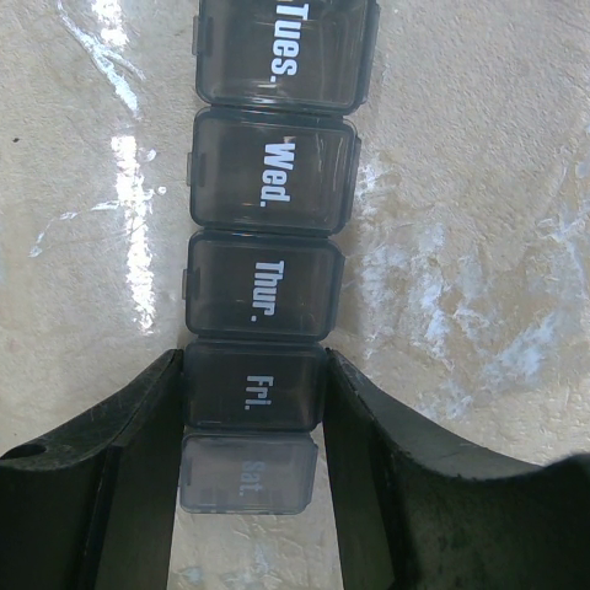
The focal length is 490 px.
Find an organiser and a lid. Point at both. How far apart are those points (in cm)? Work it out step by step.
Organiser: pixel (275, 54), depth ≈ 10.6 cm
Lid: pixel (267, 171), depth ≈ 11.4 cm
Gap in the image plane ≈ 2.4 cm
Depth gap = 11.4 − 10.6 = 0.8 cm
Distance = √(gap in the image plane² + depth gap²) = √(2.4² + 0.8²) = 2.5 cm
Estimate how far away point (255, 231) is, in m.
0.120
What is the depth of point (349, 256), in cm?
14.4
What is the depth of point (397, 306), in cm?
14.9
